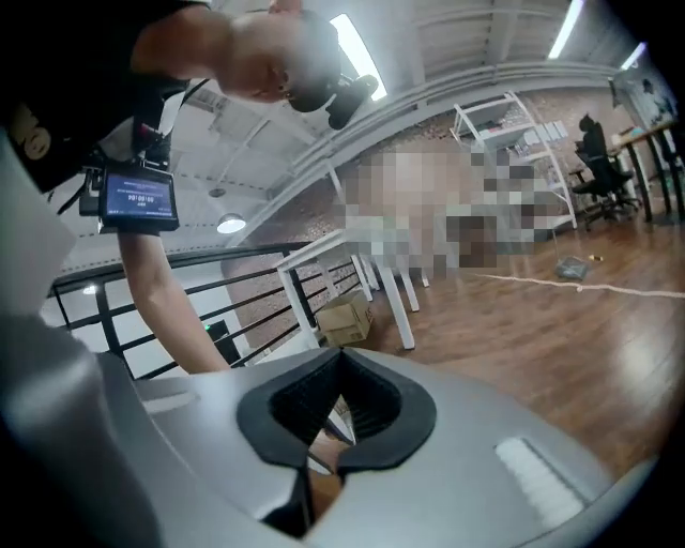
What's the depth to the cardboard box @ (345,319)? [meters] About 1.093 meters
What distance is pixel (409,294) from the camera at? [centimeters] About 124.1 centimeters
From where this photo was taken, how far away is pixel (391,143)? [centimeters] About 219.0 centimeters
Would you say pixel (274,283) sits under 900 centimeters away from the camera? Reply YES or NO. YES
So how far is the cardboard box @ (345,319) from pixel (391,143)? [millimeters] About 2770 millimeters
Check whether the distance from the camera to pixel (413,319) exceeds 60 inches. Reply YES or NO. NO
